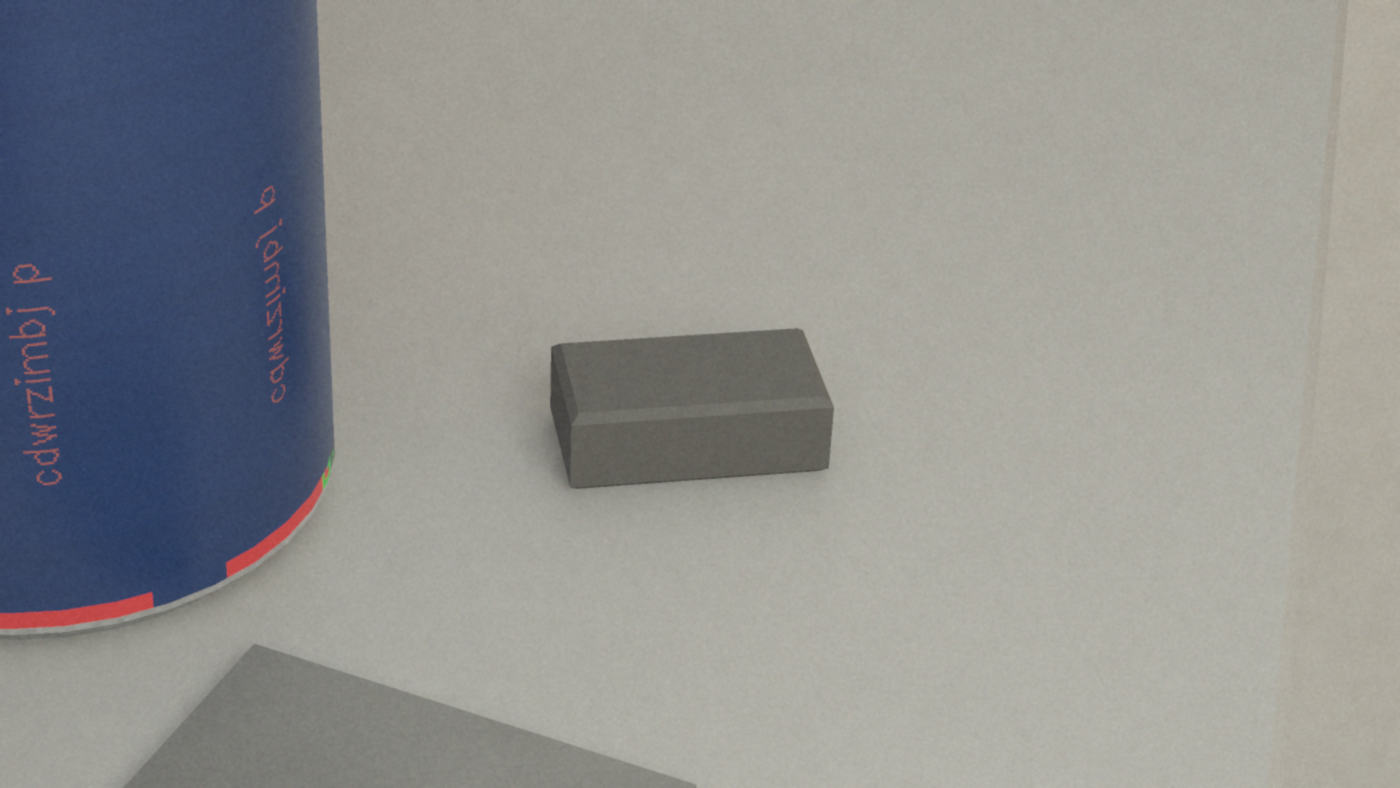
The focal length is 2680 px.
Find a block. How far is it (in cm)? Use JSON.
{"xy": [689, 408], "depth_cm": 35.8}
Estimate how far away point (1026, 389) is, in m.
0.388
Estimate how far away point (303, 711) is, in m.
0.319
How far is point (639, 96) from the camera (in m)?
0.458
